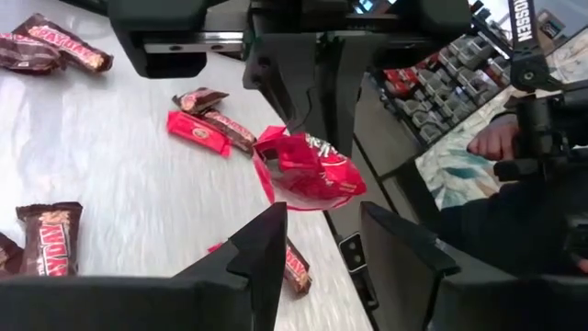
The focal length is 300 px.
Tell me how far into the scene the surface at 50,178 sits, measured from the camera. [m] I'd say 0.270 m.
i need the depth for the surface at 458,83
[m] The surface at 458,83 sits about 2.762 m away.
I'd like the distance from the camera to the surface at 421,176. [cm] About 227.2 cm from the camera.
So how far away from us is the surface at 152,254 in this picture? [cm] Estimated at 28.0 cm.
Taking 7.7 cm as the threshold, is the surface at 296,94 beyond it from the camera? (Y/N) Y
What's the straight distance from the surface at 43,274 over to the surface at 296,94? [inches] About 8.5 in.
